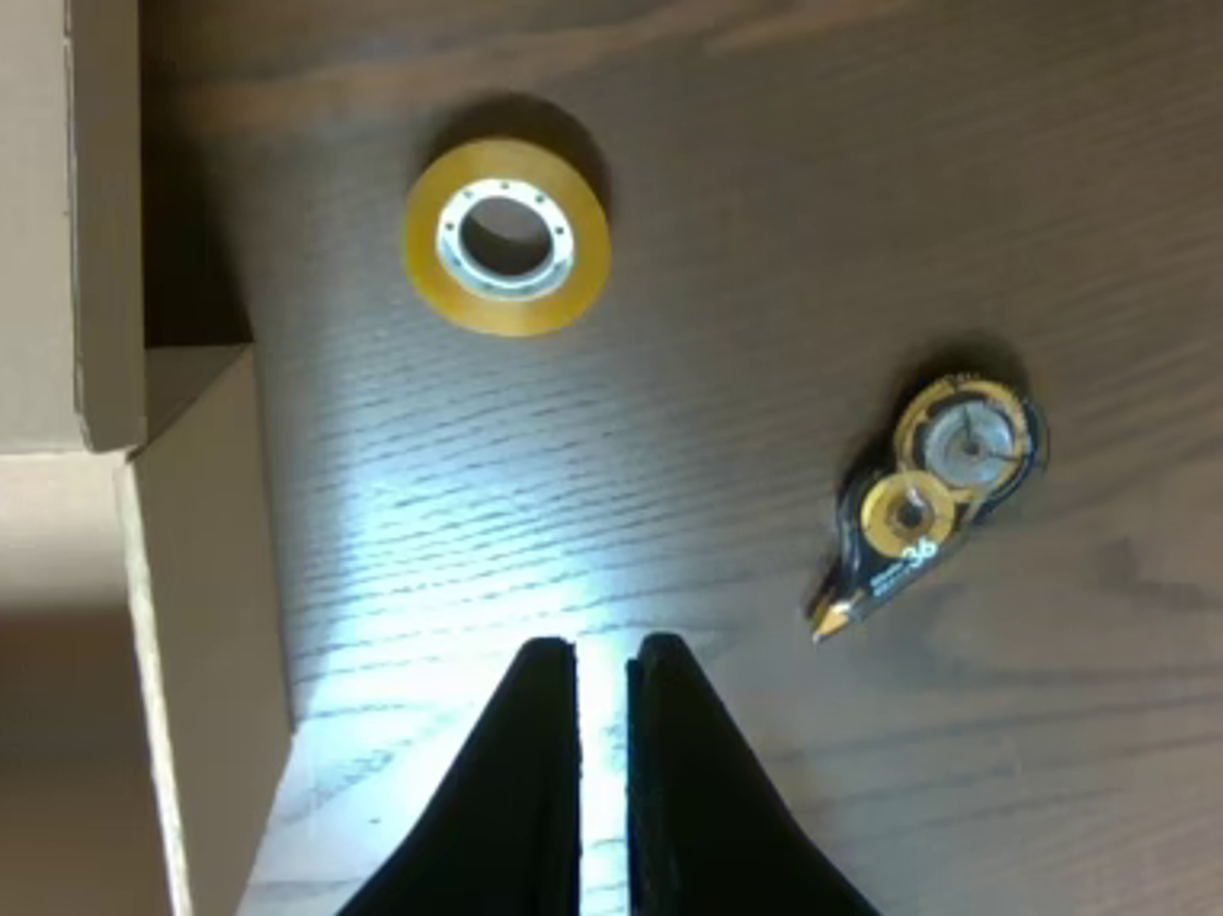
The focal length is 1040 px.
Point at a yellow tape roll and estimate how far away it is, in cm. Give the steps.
Location: (494, 302)
Opposite edges: (404, 237), (606, 237)
Apparent span = 606 - 404 = 202 px
Actual span ≈ 5.5 cm
Distance from the camera = focal length * actual span / apparent span = 1040 * 5.5 / 202 = 28.3 cm
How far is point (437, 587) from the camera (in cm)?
32.4
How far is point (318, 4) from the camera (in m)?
0.282
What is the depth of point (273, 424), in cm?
30.8
